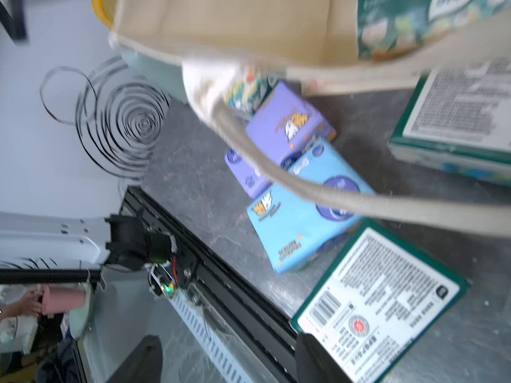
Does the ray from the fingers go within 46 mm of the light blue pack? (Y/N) N
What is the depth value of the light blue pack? It's about 281 mm away.
